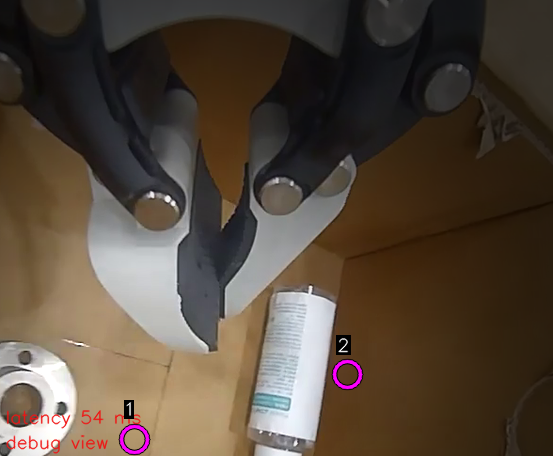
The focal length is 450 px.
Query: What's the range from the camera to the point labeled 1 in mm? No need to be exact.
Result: 208 mm
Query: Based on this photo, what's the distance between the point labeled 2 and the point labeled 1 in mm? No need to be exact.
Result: 140 mm
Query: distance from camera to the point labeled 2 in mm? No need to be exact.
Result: 284 mm
